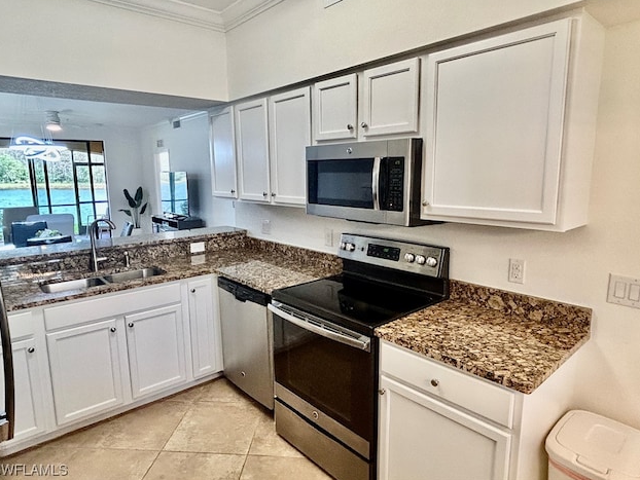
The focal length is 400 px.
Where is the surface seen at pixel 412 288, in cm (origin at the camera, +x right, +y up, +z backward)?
(49, -26, -214)

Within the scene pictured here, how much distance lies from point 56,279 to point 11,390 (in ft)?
4.57

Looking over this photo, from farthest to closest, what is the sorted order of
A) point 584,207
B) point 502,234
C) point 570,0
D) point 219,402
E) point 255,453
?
1. point 219,402
2. point 255,453
3. point 502,234
4. point 584,207
5. point 570,0

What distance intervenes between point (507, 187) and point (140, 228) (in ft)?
26.4

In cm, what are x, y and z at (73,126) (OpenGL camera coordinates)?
(-446, 205, -718)

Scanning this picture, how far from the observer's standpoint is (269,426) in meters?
2.47

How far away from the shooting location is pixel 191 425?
8.14 feet

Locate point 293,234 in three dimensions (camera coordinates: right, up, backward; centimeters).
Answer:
(-20, 4, -303)

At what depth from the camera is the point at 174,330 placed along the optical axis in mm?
2661

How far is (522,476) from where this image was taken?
54.8 inches

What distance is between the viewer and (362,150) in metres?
1.93

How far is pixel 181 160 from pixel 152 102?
12.2 ft

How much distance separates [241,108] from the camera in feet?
9.40

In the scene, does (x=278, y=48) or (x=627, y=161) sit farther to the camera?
(x=278, y=48)

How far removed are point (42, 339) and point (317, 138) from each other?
6.11 feet

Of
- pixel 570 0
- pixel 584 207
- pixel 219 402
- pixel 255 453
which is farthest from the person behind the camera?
pixel 219 402

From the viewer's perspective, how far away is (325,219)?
2749 millimetres

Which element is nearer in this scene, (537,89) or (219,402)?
(537,89)

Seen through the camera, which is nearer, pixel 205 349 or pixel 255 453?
pixel 255 453

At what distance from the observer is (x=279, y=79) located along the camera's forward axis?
8.19ft

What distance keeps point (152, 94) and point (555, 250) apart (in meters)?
2.52

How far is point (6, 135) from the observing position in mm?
7021

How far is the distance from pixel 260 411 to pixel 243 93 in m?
2.17
